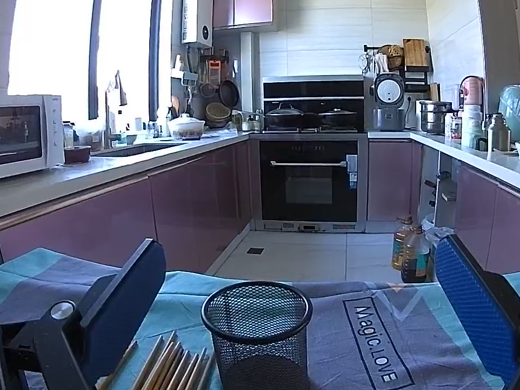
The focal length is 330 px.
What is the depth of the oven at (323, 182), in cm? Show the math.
True size ≈ 83.8 cm
Edges: (258, 182), (366, 182)
Size in pixels = 366 - 258 = 108 px
Depth = focal length * true size / size in pixels = 330 * 83.8 / 108 = 256.1 cm
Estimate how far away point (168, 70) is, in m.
2.396
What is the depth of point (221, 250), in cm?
199.8
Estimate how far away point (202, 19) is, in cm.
259.4
